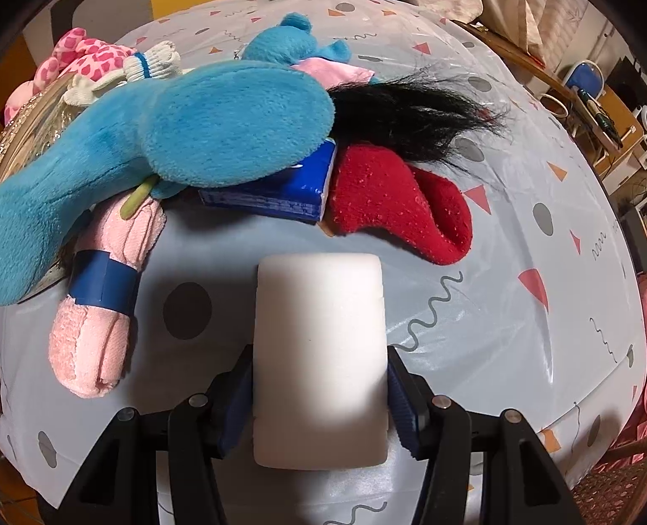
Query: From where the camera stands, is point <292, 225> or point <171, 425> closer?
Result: point <171, 425>
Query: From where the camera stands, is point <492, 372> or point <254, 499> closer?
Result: point <254, 499>
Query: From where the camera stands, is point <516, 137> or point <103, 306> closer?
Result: point <103, 306>
